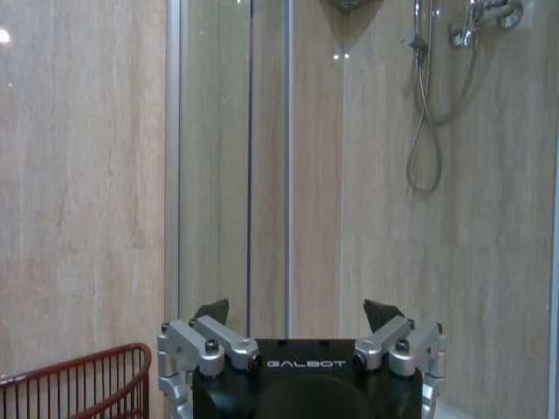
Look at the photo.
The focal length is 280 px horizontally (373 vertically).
Query: Which of the two, the surface at x=367, y=140 or the surface at x=274, y=87, is further from the camera?
Result: Farther: the surface at x=367, y=140
Query: Could you check which is nearer to the camera, the surface at x=503, y=93 or the surface at x=320, y=278?
Result: The surface at x=503, y=93 is closer.
Query: How far away does the surface at x=463, y=240 sit from the point where this was shot in m?
Result: The camera is 1.002 m from the surface at x=463, y=240.
